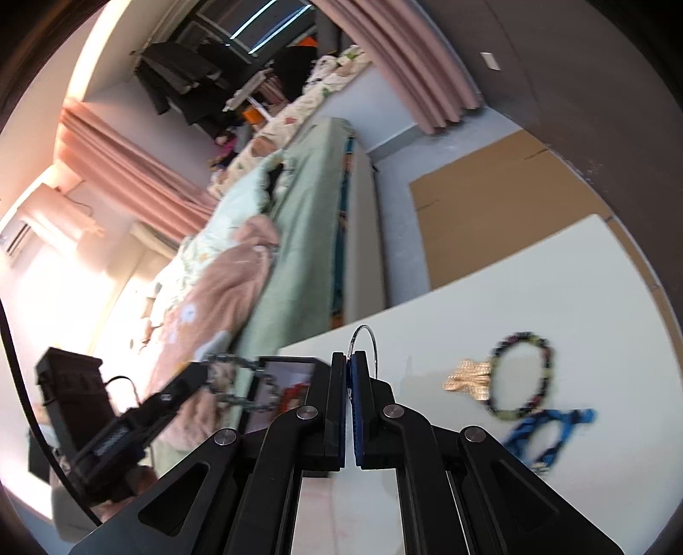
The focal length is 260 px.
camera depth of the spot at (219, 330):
47.5 centimeters
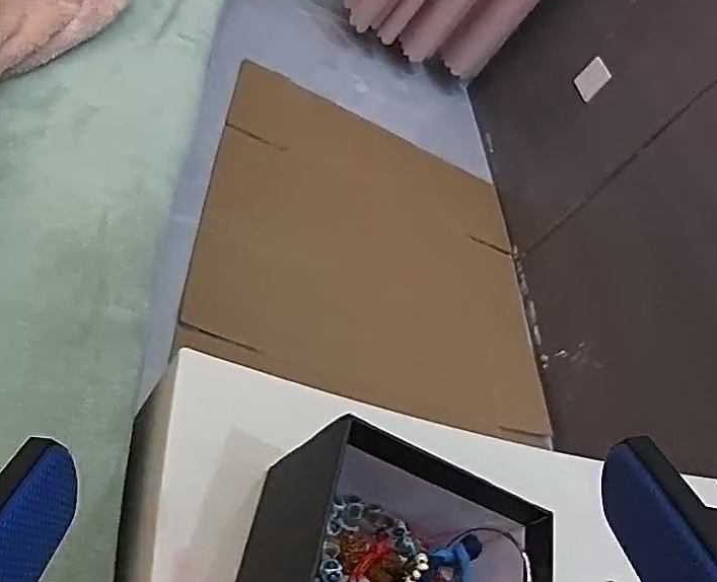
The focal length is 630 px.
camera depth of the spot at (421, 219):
124.4 centimeters
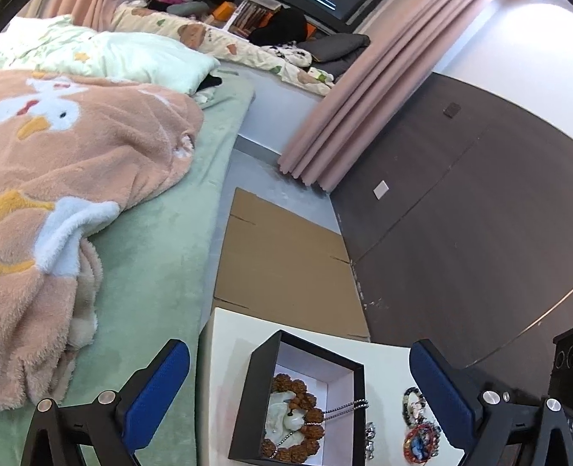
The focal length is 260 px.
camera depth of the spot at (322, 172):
169.9 centimeters
